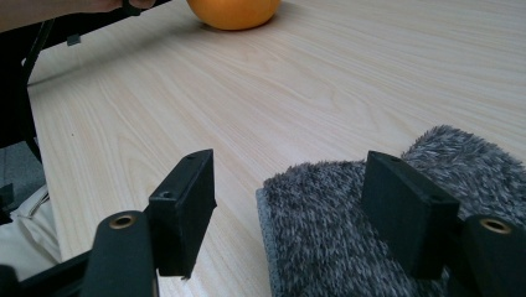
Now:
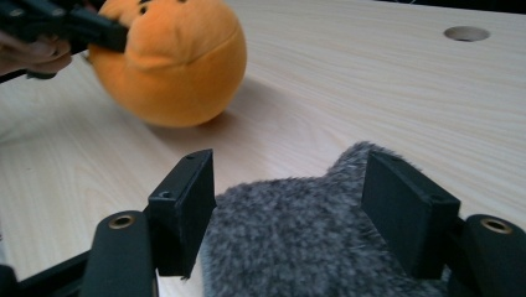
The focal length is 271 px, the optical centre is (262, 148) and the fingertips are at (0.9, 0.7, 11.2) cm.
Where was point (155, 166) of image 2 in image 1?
[200, 139]
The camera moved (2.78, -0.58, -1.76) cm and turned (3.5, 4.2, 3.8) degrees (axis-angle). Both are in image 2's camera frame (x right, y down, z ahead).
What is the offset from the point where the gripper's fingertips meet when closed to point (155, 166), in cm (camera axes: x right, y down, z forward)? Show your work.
Same point in image 1: (200, 139)
Lens distortion: small
Without the rotation = (200, 139) rotated by (-3.5, -4.2, -3.8) degrees = (179, 160)
Parallax in x = 179 - 155 = 24 px
Pixels from centre = 179 - 262 = -83 px
Depth = (focal length × move right - pixels from centre × move ahead) / parallax = (271 × 2.78 - (-83) × (-1.76)) / 24 = (753.38 - 146.08) / 24 = 607.3 / 24 = 25.3 cm
Right of the camera = (x - centre x) × depth / focal length = (155 - 262) × 25.3 / 271 = -10.0 cm
Down from the camera = (y - centre y) × depth / focal length = (166 - 148) × 25.3 / 271 = 1.7 cm
From the fingertips = (right, down, depth) - fingertips = (-10.0, 1.7, 25.3) - (0.9, 0.7, 11.2) = (-10.9, 1.0, 14.1) cm
Is that point where the fingertips would close? no
